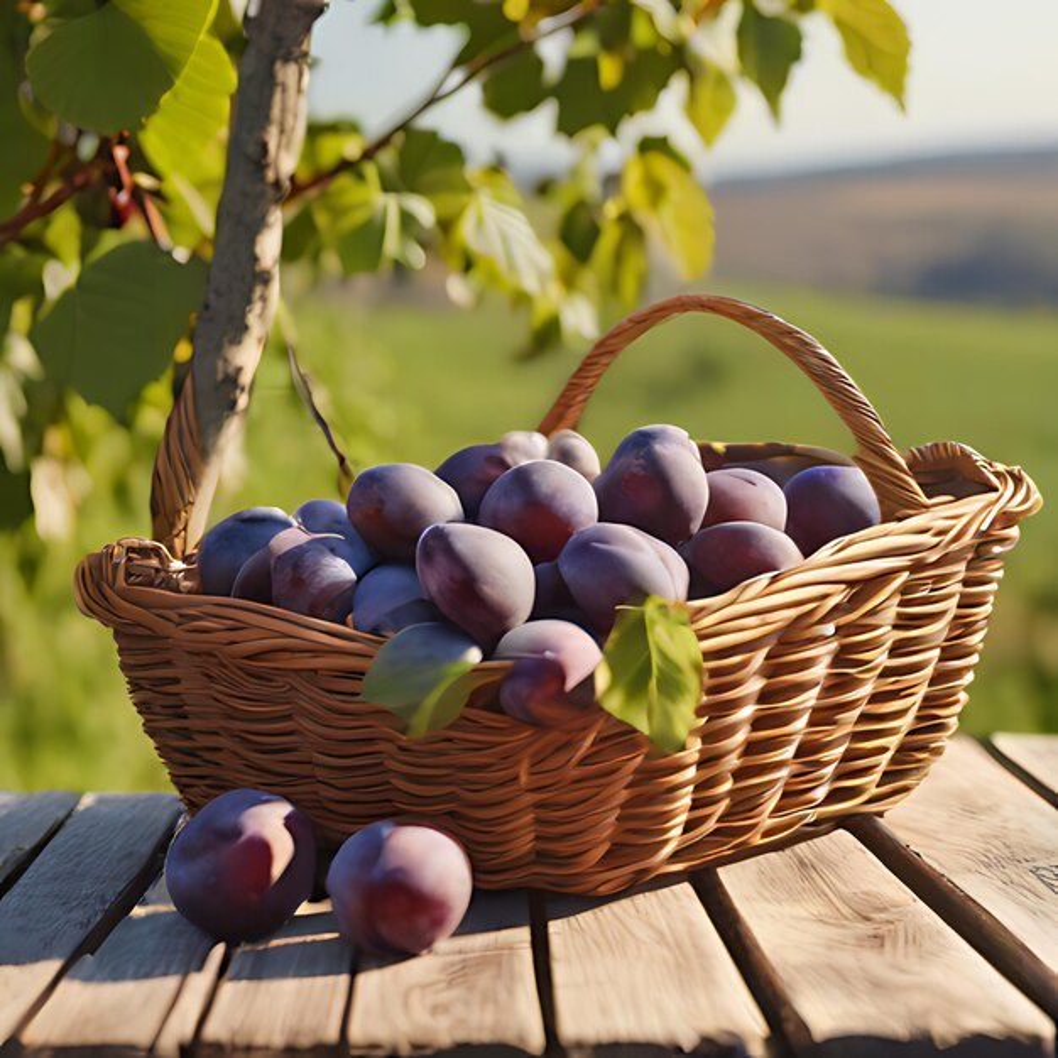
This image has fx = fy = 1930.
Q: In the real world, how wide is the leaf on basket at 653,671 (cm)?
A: About 3.4 centimetres
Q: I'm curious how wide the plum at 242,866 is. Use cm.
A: About 4.8 centimetres
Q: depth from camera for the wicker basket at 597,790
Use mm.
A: About 665 millimetres
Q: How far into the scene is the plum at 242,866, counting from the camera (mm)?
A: About 656 millimetres
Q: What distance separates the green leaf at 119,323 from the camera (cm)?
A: About 77.6 centimetres
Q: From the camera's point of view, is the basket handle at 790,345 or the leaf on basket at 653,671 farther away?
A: The basket handle
